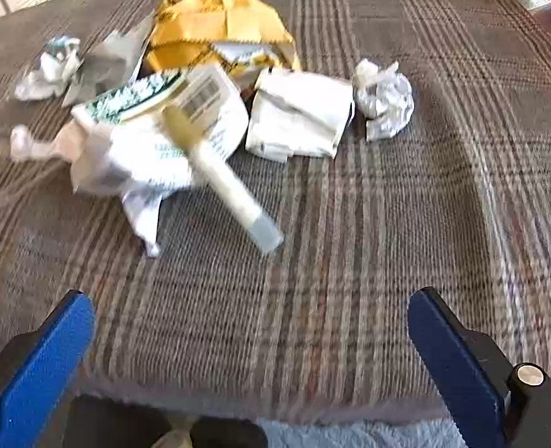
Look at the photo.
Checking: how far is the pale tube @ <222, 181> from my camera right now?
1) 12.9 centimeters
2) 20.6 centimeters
2)
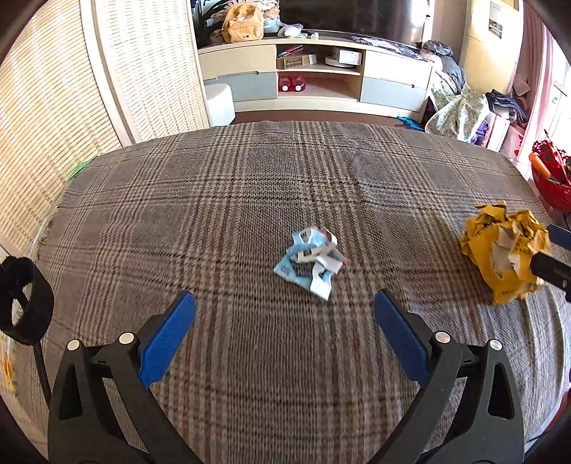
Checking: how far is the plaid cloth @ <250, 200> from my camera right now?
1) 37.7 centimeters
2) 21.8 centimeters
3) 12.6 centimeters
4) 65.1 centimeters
2)
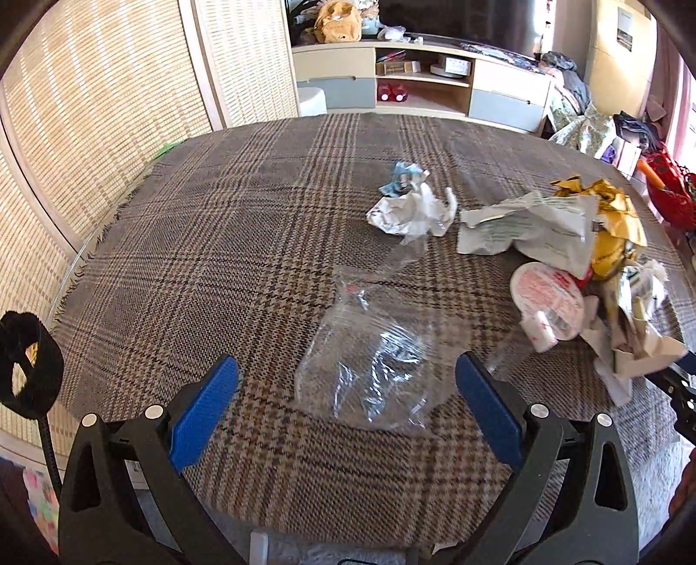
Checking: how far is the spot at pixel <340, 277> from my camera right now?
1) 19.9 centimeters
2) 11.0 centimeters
1)
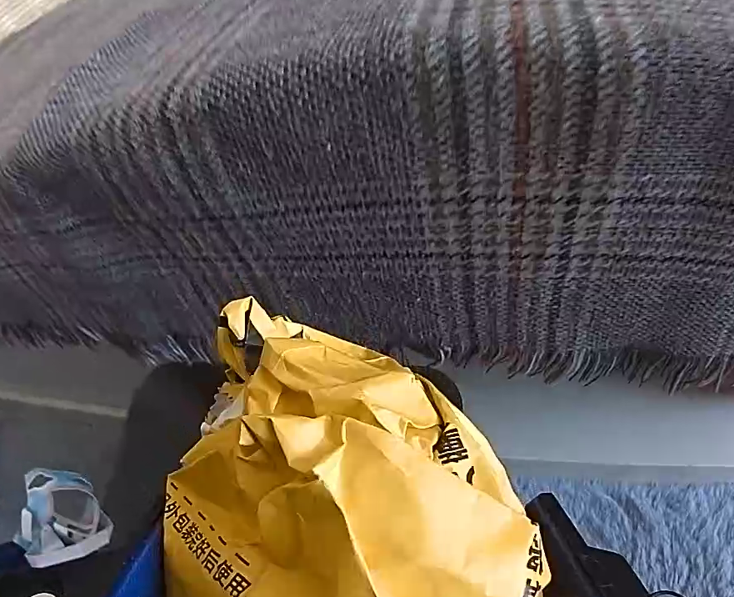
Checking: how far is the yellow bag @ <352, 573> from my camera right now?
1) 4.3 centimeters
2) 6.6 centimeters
2)
